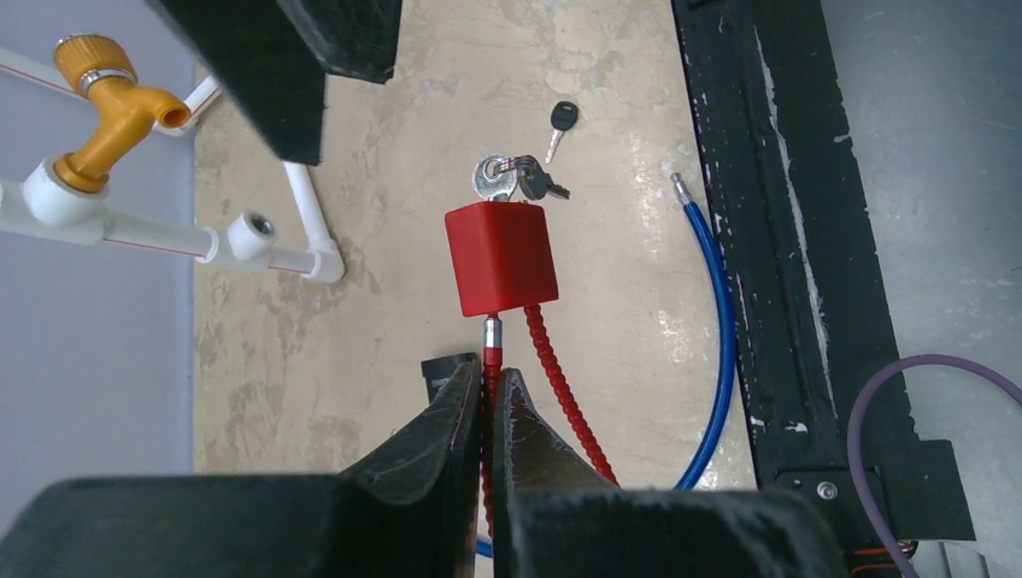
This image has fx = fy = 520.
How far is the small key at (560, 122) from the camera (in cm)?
52.0
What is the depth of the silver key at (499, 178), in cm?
15.4
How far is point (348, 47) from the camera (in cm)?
9.3
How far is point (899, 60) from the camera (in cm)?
39.8
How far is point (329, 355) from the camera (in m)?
0.62
